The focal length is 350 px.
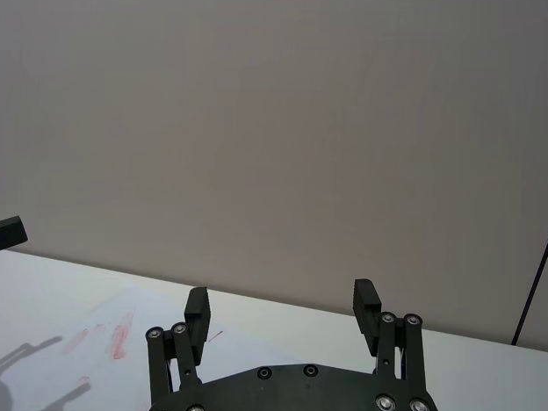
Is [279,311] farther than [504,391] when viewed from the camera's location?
Yes

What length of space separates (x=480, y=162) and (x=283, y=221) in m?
0.220

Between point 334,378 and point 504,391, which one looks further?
point 504,391

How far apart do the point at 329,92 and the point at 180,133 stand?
0.581 ft

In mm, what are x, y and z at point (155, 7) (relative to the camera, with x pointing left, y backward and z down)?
(123, -355, -206)

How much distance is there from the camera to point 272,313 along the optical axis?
0.441 meters

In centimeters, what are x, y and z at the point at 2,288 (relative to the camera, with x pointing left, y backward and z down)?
(36.3, -45.7, 11.1)

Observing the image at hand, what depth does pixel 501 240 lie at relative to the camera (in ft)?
1.215

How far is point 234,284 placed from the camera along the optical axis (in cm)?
47.6

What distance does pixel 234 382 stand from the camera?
0.099m

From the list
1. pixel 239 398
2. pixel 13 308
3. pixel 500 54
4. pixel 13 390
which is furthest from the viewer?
pixel 13 308

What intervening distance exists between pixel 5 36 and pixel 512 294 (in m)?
0.663

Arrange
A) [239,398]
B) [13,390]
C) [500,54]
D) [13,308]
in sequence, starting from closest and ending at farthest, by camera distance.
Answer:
[239,398] < [500,54] < [13,390] < [13,308]

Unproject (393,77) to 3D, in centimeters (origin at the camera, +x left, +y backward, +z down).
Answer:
(-11.5, -33.0, -12.3)

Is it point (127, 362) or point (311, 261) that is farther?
point (311, 261)

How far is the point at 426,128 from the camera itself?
1.119 ft

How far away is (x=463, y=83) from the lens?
319 mm

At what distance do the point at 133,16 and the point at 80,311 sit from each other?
0.352 m

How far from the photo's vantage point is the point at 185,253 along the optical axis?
0.473 m

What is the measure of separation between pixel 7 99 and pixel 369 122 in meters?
0.449

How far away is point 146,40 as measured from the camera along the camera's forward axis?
371 mm

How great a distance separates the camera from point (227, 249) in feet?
1.494

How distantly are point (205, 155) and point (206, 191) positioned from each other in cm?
4.7
